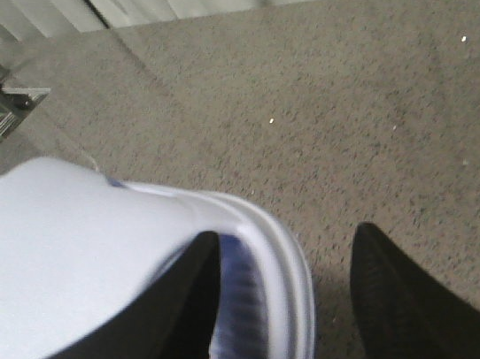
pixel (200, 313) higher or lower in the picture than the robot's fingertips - Lower.
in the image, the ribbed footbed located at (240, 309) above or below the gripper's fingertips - Below.
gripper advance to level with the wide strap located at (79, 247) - 2.8 centimeters.
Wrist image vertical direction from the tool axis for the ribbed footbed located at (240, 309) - Down.
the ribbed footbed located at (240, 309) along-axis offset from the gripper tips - 0.6 centimeters.
